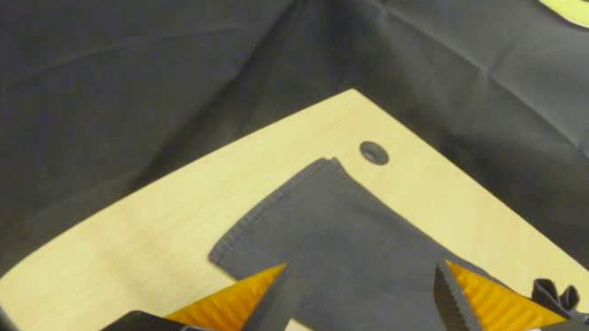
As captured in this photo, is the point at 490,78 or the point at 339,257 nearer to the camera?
the point at 339,257

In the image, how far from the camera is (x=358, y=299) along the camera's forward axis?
28.4 centimetres

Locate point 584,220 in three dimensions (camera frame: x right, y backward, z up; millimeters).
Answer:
(672, -408, -171)

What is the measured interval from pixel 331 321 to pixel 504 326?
23.4 cm

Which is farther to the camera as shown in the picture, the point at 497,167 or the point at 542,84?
the point at 497,167

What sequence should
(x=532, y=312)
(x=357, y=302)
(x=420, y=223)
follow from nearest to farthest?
1. (x=532, y=312)
2. (x=357, y=302)
3. (x=420, y=223)

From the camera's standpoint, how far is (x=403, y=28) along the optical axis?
50.7 cm

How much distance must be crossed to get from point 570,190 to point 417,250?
0.448 m

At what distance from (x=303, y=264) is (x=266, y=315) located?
0.212 metres

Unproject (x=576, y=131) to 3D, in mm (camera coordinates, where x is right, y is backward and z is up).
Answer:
(557, -361, 73)

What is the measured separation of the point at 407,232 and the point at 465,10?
48.7 centimetres

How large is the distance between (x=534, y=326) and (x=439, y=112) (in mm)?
586

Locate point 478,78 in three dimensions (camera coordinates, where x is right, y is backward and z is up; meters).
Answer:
(0.358, -0.459, 0.200)

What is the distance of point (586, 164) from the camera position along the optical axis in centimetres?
36.8

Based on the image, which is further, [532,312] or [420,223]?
[420,223]

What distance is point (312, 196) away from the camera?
0.370 metres

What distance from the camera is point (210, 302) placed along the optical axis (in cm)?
10.1

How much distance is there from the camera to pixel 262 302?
0.104 meters

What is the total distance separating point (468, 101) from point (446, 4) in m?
0.239

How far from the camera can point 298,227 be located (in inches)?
13.10

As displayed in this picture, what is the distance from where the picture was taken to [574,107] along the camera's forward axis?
348 millimetres

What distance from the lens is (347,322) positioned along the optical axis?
261mm

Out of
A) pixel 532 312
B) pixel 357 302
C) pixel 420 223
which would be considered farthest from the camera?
pixel 420 223
